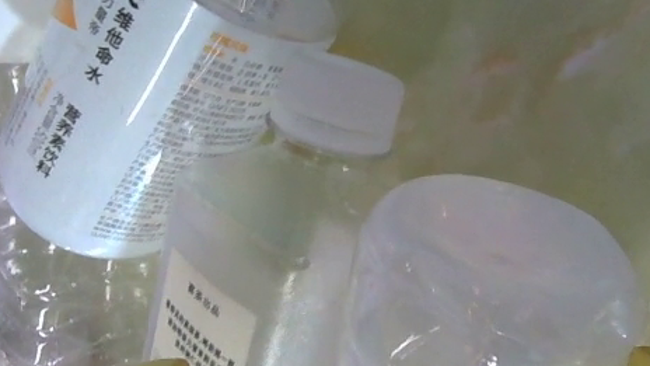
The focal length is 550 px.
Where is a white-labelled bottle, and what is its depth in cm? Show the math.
Location: (219, 316)
Edge pixels: (165, 253), (343, 299)
Size in the image = sqrt((343 - 165)^2 + (299 - 253)^2) = 184 px
True size ≈ 4.5 cm
Distance = focal length * true size / size in the image = 550 * 4.5 / 184 = 13.5 cm
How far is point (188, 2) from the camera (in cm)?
12.1
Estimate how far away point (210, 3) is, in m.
0.124
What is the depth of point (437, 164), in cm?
15.5
